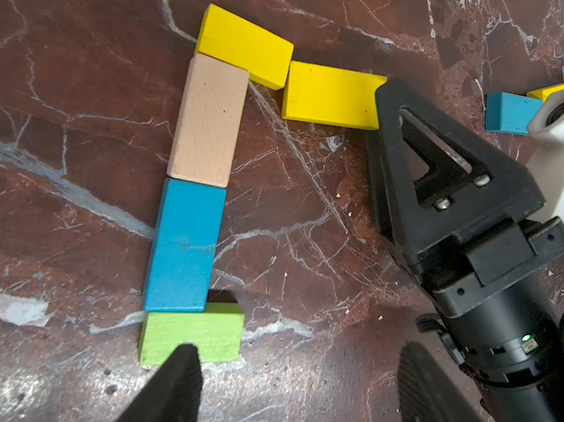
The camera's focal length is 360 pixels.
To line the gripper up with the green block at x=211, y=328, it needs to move 4.6 cm to the left.
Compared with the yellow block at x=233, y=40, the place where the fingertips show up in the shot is lower.
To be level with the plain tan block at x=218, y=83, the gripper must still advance 11.9 cm.
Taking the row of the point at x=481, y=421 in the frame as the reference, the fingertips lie above it.
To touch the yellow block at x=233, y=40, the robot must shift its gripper 3.5 cm to the left, 5.5 cm up and 13.3 cm forward.
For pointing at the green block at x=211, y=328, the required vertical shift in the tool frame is down.
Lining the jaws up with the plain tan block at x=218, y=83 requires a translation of 4.2 cm to the left and 3.8 cm up.
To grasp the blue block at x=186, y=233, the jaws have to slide left.
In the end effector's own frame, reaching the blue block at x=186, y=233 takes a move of 5.6 cm to the left, 2.3 cm down and 8.1 cm forward.
